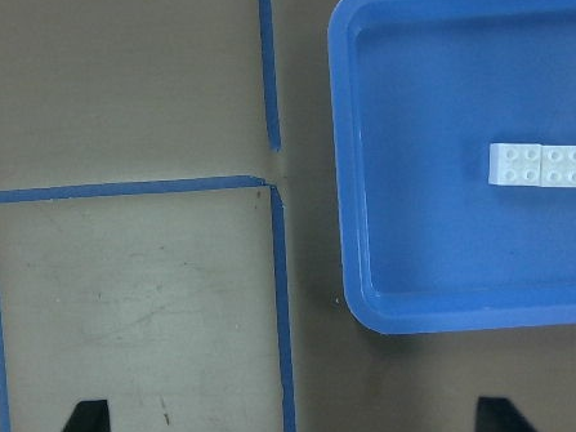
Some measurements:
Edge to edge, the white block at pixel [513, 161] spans 4 cm.
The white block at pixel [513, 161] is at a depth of 46 cm.
